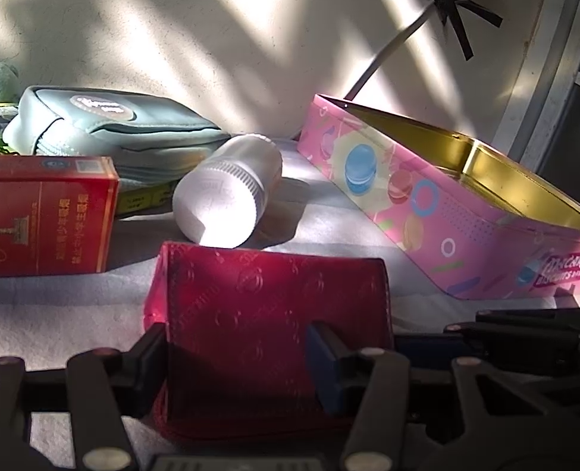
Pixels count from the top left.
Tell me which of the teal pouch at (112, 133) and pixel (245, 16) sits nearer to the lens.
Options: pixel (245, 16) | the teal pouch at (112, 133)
the teal pouch at (112, 133)
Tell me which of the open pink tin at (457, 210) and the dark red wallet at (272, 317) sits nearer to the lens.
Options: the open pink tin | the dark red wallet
the dark red wallet
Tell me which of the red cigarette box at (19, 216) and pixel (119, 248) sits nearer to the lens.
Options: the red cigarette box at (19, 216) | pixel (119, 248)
the red cigarette box at (19, 216)
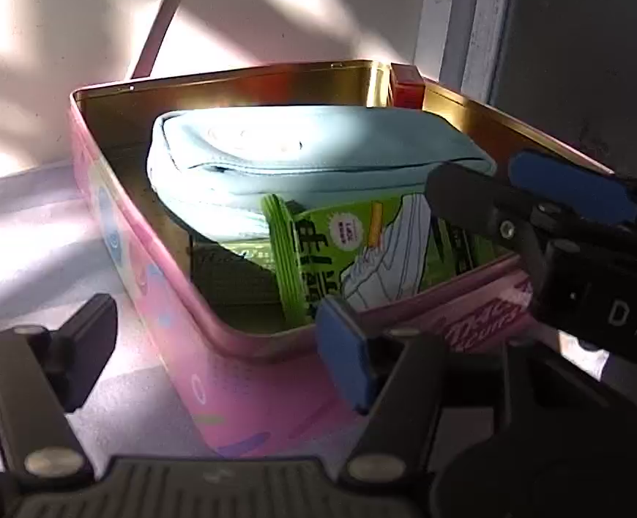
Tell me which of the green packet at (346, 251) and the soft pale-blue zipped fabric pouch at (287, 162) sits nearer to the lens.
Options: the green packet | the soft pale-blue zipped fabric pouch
the green packet
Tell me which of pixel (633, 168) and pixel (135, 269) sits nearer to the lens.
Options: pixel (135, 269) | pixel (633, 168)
pixel (135, 269)
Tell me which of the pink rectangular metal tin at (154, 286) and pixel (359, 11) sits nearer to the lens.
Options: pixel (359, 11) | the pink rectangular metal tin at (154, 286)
the pink rectangular metal tin at (154, 286)
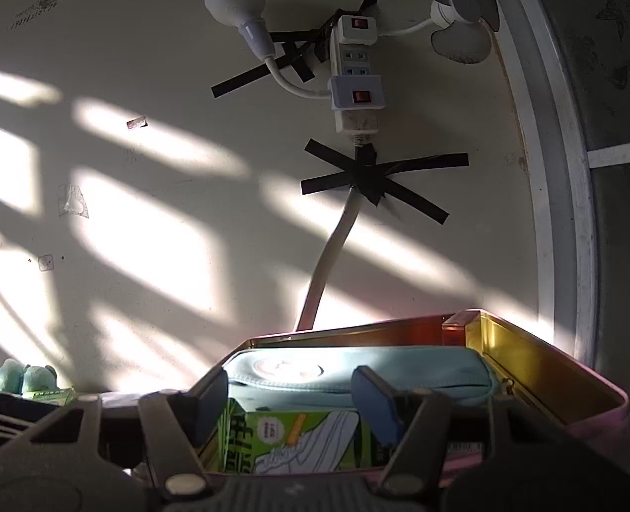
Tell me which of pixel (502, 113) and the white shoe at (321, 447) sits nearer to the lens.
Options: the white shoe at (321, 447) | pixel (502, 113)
the white shoe at (321, 447)
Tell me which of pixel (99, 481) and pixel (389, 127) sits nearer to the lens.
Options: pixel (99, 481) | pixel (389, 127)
pixel (99, 481)
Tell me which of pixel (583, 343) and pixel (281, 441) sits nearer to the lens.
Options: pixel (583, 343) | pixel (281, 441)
pixel (281, 441)
